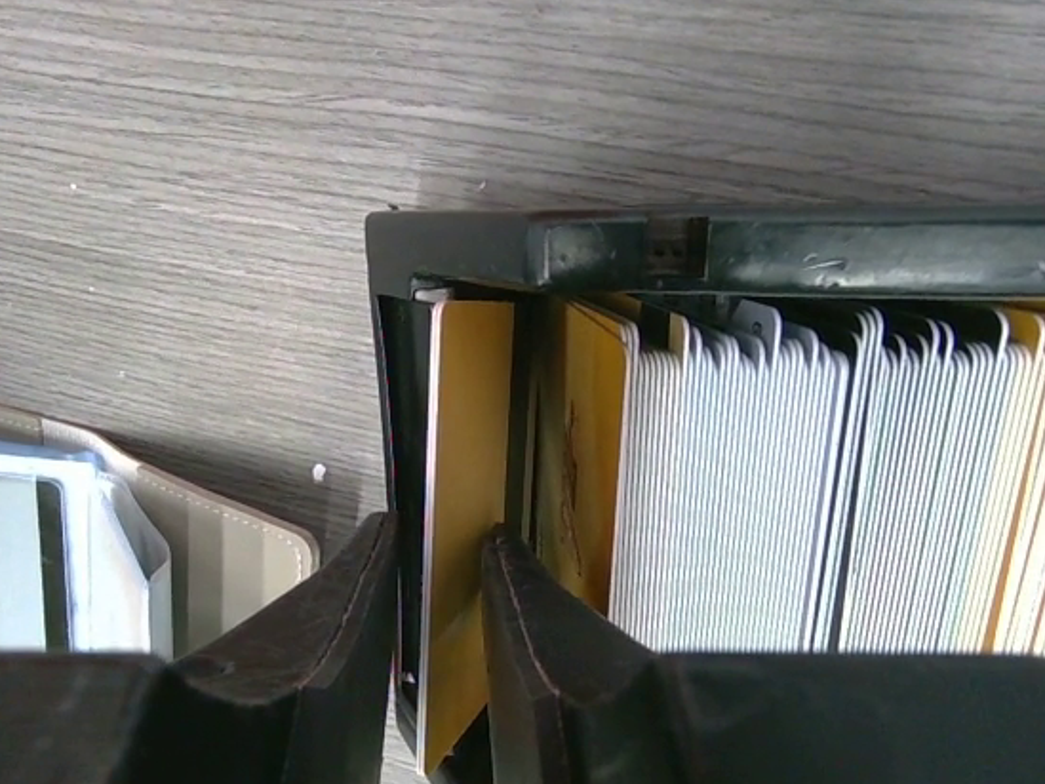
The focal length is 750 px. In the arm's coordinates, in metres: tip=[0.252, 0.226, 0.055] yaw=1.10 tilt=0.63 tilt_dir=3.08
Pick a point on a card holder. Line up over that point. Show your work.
Card holder: at (238, 558)
Going straight down, the gripper lands at: (436, 534)
Gap right in the picture ≈ -0.070 m
Gap up in the picture ≈ -0.034 m
Picture right, in the arm's axes = (cos(yaw), sin(yaw)) = (cos(1.10), sin(1.10)) = (0.454, 0.891)
Picture up, in the arm's axes = (-sin(yaw), cos(yaw)) = (-0.891, 0.454)
Move = gap right × picture right + gap up × picture up = -0.070 × (0.454, 0.891) + (-0.034) × (-0.891, 0.454) = (-0.001, -0.078) m
New position = tip + move = (0.252, 0.226) + (-0.001, -0.078) = (0.251, 0.148) m
Length of the move = √((-0.001)² + (-0.078)²) = 0.078 m
Already lined up (within 0.02 m)? 0.078 ≥ 0.02, so no
